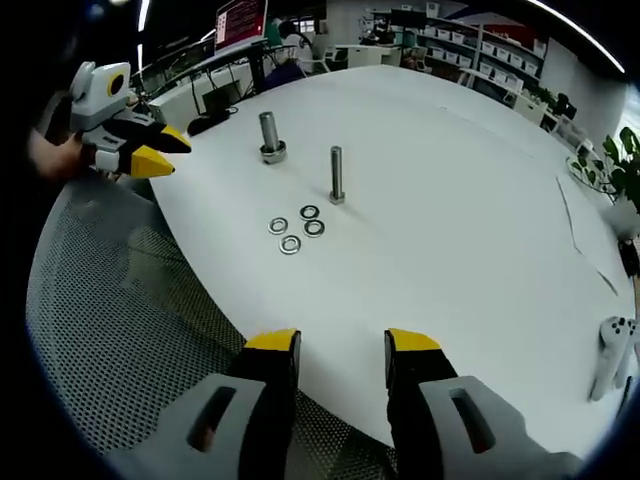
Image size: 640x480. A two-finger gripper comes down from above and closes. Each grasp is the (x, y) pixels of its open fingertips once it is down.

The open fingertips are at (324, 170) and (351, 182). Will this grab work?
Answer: Yes

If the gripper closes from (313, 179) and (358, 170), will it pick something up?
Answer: Yes

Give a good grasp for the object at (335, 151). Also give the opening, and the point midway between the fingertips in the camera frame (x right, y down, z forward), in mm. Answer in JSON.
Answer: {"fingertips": [[325, 193], [347, 161]], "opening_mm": 53, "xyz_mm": [4, -58, 191]}

